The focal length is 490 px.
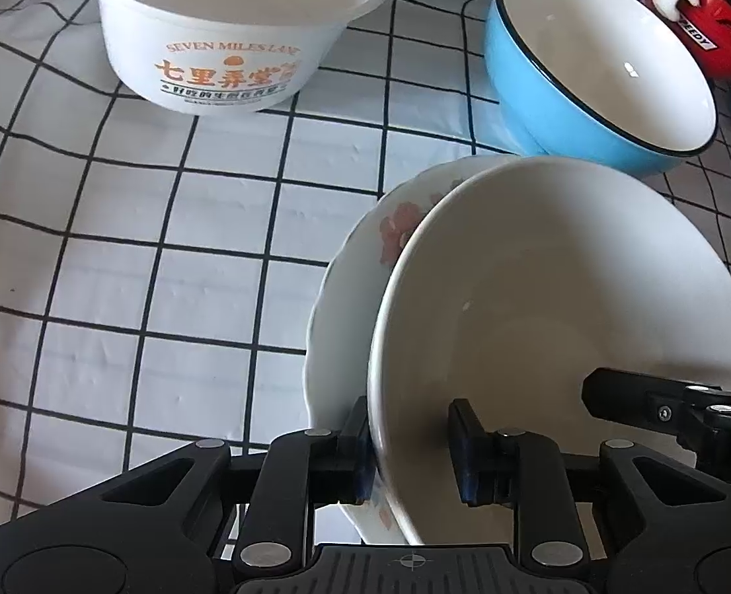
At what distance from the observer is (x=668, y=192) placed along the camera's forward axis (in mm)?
273

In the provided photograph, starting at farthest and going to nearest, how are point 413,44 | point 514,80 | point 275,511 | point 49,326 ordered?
point 413,44 > point 514,80 > point 49,326 > point 275,511

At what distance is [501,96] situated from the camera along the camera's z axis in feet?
0.720

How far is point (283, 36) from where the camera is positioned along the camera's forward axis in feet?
0.536

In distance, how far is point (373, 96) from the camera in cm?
24.9

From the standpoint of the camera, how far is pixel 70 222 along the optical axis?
0.195 metres

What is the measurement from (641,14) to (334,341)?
268mm

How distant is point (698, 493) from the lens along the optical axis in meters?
0.067

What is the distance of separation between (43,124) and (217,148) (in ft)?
0.301

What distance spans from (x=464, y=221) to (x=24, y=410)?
0.611 feet

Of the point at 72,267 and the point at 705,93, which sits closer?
the point at 72,267

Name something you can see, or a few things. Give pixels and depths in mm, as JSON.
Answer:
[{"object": "floral plate", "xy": [388, 224], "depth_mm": 155}, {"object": "plain white bowl", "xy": [541, 285], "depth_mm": 170}, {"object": "blue bowl", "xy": [541, 111], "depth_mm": 198}, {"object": "white takeaway tub", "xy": [223, 53], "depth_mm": 165}]

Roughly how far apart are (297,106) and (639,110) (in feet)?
0.641

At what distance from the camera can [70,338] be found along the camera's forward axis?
18.0 centimetres

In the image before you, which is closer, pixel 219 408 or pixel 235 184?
pixel 219 408

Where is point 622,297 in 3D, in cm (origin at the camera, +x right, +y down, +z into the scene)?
(10.0, 0.0, 17.5)

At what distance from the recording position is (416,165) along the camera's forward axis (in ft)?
0.782

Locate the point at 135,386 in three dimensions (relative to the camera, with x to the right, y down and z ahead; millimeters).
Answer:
(-92, 36, 180)
